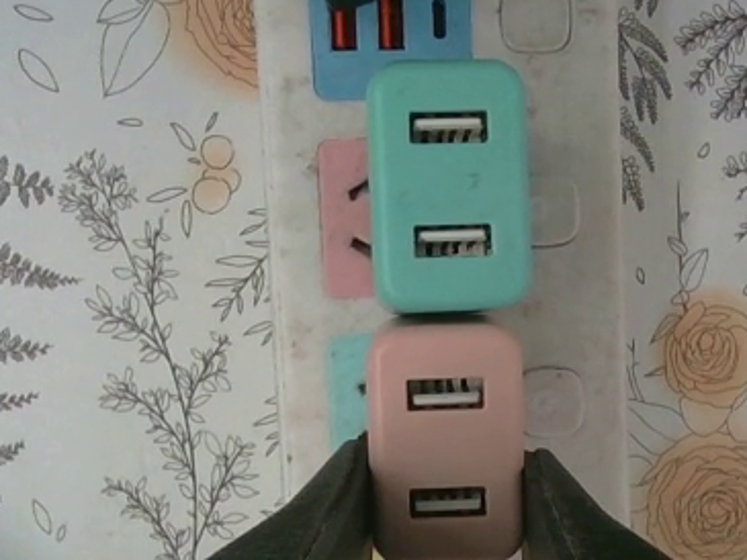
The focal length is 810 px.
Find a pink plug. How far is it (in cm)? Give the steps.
Position in the image: (447, 436)
Endpoints: (368, 443), (524, 440)
Size in the image = √((524 - 368)² + (443 - 440)²) = 156 px
Physical size ≈ 2.6 cm
Depth = focal length × physical size / size in the image = 810 × 2.6 / 156 = 13.5 cm
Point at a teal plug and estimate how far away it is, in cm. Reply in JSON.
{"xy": [445, 180], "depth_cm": 12.9}
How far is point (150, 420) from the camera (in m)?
0.202
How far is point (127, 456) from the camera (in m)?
0.203
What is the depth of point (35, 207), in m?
0.196
